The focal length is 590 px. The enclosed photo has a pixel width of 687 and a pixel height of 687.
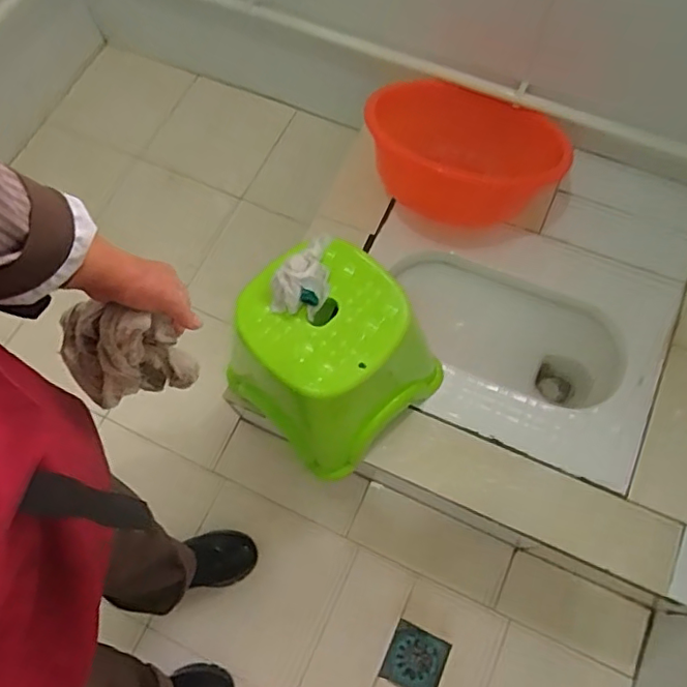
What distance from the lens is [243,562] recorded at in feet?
3.598

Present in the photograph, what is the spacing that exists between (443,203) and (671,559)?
2.290 feet

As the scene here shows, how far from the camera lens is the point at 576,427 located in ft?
3.475

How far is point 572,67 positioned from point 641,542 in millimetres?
897

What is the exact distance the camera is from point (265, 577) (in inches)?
45.86

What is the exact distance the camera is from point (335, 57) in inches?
52.55

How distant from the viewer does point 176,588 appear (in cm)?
102.0

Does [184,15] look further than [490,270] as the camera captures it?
Yes

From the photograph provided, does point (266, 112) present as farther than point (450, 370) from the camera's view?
Yes

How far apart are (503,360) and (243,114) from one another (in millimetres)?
914

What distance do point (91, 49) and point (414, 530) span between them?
4.986 ft

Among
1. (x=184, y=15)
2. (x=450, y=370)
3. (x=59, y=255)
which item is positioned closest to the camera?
(x=59, y=255)

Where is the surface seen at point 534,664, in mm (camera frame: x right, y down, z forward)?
(344, 579, 1067)

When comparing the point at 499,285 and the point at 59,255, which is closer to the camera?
the point at 59,255

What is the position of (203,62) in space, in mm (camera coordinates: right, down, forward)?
(-364, -730, 1537)

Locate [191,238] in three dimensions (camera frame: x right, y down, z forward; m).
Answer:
(-0.381, -0.264, 1.488)

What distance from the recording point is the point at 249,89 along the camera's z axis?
5.127 ft

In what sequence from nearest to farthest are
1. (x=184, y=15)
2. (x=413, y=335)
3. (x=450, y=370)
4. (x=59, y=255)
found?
1. (x=59, y=255)
2. (x=413, y=335)
3. (x=450, y=370)
4. (x=184, y=15)

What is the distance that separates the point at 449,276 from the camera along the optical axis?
1242mm

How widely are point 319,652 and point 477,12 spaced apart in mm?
1204

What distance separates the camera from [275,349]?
0.824m

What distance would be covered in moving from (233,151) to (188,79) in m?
0.271

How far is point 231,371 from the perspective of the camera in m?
1.085
